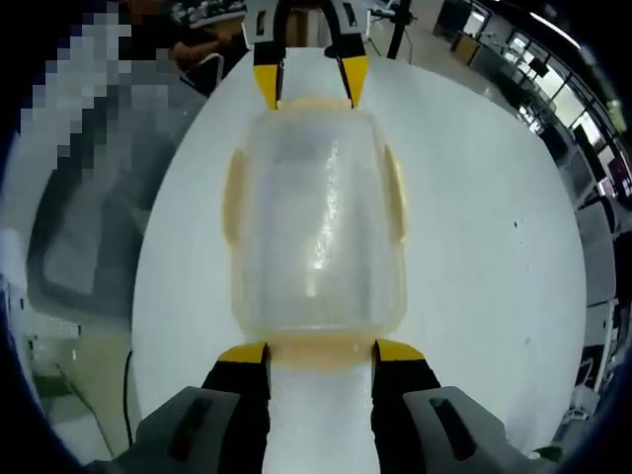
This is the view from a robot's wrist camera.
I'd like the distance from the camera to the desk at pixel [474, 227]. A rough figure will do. 9 in
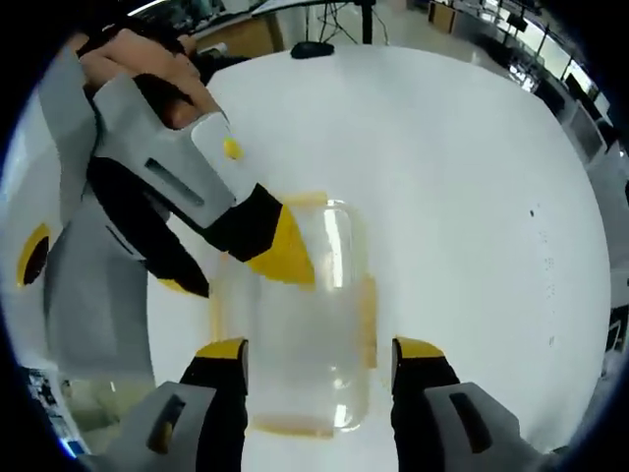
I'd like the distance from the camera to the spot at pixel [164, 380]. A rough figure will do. 7 in
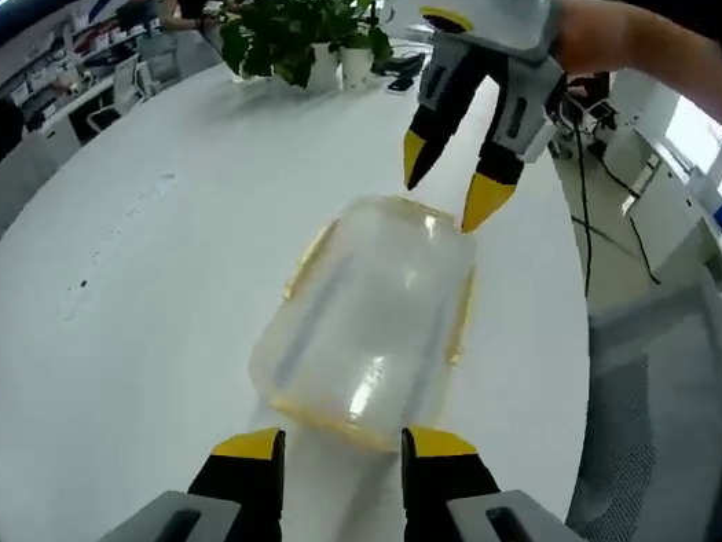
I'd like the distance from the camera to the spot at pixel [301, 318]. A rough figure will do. 10 in
